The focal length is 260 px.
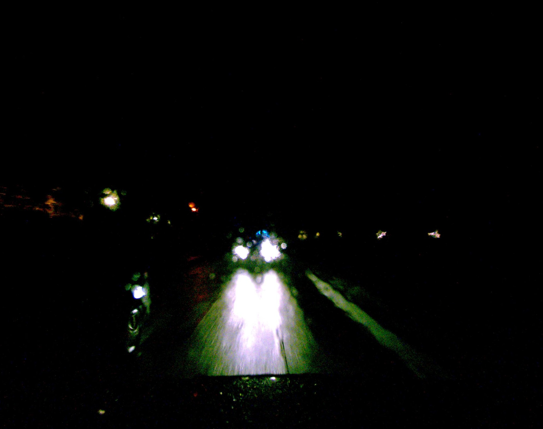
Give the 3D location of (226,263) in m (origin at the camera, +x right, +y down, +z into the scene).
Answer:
(-2.96, 3.28, 17.21)

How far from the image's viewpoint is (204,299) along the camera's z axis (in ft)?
23.5

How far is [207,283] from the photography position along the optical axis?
32.1 ft

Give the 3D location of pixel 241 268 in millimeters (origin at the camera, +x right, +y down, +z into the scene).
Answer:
(-1631, 2981, 14234)

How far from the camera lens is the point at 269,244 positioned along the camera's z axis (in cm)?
1484

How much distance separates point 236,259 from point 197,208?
11.0 metres

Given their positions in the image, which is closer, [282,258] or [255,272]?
[255,272]

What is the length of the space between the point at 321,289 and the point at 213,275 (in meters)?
6.08

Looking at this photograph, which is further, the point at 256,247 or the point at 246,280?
the point at 256,247

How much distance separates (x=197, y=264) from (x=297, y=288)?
10163 mm

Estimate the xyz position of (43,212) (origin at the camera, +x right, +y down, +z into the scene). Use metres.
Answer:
(-17.65, -0.15, 19.69)

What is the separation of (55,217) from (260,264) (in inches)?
746

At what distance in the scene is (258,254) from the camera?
48.2ft

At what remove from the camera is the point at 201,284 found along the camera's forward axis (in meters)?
9.77

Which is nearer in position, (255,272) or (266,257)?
(255,272)

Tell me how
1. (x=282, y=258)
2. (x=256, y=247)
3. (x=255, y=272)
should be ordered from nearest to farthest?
1. (x=255, y=272)
2. (x=256, y=247)
3. (x=282, y=258)

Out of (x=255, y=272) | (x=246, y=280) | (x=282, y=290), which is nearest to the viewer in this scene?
(x=282, y=290)

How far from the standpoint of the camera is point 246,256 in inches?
546

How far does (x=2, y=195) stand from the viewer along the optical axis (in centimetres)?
1513

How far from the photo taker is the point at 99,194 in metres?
68.1

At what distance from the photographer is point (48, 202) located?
20087mm

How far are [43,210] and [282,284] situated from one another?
2088 cm

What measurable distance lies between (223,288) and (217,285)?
2.74ft
